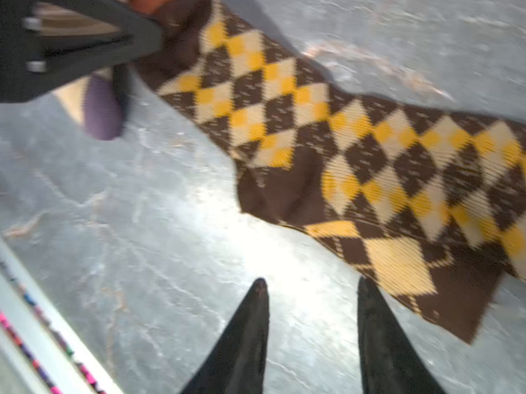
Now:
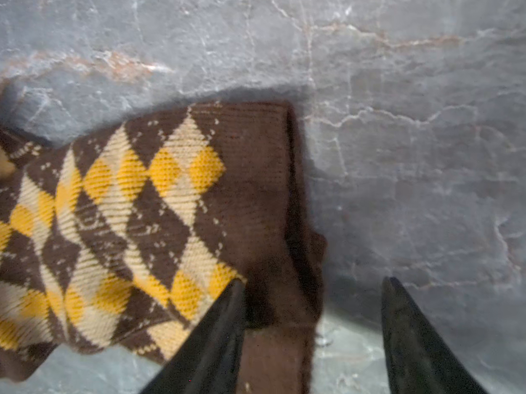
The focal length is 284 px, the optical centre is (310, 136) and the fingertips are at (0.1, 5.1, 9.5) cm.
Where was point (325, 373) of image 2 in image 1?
[489, 316]
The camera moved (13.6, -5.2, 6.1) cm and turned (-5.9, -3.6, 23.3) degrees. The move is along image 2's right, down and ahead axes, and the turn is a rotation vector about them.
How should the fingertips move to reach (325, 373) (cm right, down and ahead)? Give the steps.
In image 1: (489, 316)
Lens distortion: small
With the camera's turn undone = (489, 316) rotated by (5.9, 3.6, -23.3) degrees = (558, 199)
Disparity in x = 558 - 325 = 233 px
Pixels from centre = 558 - 310 = 248 px
Depth = (focal length * move right - pixels from centre * move ahead) / disparity = (284 * 13.6 - 248 * 6.1) / 233 = (3862.4 - 1512.8) / 233 = 2349.6 / 233 = 10.1 cm
Right of the camera ~ 0.5 cm
Down from the camera ~ 7.9 cm
From the fingertips = (right, down, depth) - fingertips = (0.5, 7.9, 10.1) - (0.1, 5.1, 9.5) = (0.4, 2.8, 0.6) cm
Is that point where the fingertips would close? no
